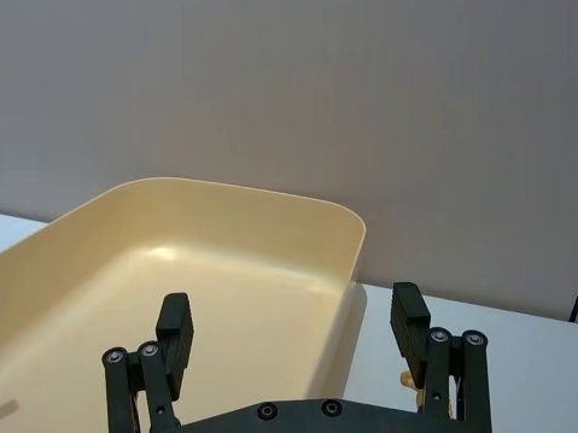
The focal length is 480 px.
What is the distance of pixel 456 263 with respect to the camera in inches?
16.69

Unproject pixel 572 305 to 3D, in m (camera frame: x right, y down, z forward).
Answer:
(0.241, 0.076, 0.408)

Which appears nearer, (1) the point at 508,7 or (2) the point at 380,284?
(1) the point at 508,7

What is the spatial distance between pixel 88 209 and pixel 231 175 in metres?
0.131

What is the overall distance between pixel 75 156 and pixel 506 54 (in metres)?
0.417

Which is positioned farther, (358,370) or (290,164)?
(290,164)

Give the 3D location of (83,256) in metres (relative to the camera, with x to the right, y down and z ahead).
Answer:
(-0.181, 0.035, 0.415)

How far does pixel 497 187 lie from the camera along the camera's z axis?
0.380m

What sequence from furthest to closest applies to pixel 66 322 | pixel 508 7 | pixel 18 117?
1. pixel 18 117
2. pixel 66 322
3. pixel 508 7

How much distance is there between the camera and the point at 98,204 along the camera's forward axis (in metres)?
0.423

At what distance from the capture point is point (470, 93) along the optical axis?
35.3 cm

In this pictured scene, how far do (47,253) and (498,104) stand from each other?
0.368m

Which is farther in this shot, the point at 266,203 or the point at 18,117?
the point at 18,117

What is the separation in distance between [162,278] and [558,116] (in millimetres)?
356

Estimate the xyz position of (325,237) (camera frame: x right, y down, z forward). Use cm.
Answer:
(3.3, 1.8, 43.4)

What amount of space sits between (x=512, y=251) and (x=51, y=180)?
47.3 centimetres

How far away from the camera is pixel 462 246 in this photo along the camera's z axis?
1.357 feet

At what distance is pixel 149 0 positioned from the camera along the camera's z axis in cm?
39.2

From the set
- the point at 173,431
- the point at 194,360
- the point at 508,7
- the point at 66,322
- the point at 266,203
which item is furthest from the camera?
the point at 266,203

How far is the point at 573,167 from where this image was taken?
0.355 meters

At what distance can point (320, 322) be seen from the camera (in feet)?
1.299

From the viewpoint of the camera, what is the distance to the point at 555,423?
1.063ft

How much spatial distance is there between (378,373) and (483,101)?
217 millimetres
